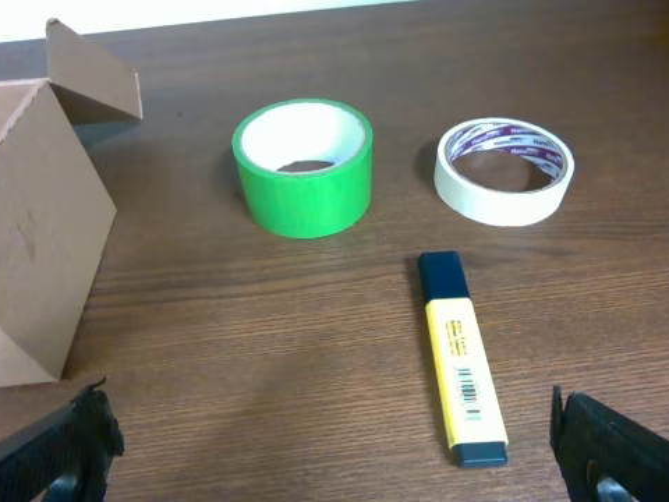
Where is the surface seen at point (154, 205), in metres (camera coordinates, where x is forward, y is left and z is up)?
(0.327, 0.130, 0.033)

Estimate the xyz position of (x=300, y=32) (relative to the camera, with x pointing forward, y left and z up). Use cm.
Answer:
(51.3, 3.9, 24.9)

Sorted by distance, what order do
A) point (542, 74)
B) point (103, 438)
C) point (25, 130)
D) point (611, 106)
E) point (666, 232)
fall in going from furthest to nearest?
point (542, 74) → point (611, 106) → point (666, 232) → point (25, 130) → point (103, 438)

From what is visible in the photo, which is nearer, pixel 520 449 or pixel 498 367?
pixel 520 449

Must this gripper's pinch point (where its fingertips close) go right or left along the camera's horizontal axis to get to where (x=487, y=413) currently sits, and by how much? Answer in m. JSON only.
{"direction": "right", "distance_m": 0.068}

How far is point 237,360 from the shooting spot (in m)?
0.24

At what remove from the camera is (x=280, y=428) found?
8.54 inches

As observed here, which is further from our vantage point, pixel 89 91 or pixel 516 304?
pixel 89 91

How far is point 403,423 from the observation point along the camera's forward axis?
0.710 ft

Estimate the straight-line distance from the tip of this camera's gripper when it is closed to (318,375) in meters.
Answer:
0.14

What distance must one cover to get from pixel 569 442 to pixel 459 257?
20.0cm

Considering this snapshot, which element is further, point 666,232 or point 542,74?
point 542,74

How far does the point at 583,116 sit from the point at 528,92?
0.05 m

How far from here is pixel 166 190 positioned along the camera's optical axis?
33.8 cm

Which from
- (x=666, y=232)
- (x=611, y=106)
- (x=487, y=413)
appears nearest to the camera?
(x=487, y=413)

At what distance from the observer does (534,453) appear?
204 mm

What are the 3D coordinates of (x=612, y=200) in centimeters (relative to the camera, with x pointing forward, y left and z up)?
(31.2, -19.4, 3.5)

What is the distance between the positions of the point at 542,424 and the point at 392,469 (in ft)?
0.25

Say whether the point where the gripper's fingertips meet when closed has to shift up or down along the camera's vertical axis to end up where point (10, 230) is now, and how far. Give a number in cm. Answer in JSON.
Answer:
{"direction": "up", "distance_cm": 4.4}

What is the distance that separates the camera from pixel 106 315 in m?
0.27

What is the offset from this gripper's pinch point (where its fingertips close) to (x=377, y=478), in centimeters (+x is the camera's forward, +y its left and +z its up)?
(10.6, -1.9, -6.7)

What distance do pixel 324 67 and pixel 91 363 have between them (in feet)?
1.13

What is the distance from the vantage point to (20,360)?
0.22 metres

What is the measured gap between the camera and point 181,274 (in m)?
0.28

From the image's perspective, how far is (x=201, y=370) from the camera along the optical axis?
0.786ft

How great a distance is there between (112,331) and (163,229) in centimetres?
8.1

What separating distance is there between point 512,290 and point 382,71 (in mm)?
274
